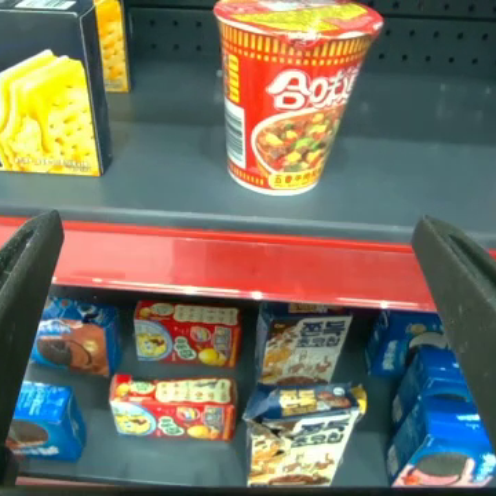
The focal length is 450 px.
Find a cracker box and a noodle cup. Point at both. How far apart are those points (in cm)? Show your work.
Cracker box: pixel (172, 408), depth ≈ 53.9 cm
Noodle cup: pixel (295, 43), depth ≈ 21.9 cm
Offset in the image plane ≈ 30.0 cm
Depth offset = 53.9 - 21.9 = 32.0 cm
Straight-line distance = √(offset in the image plane² + depth offset²) = √(30.0² + 32.0²) = 43.9 cm
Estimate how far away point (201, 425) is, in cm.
56.0
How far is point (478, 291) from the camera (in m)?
0.096
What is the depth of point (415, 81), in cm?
44.5
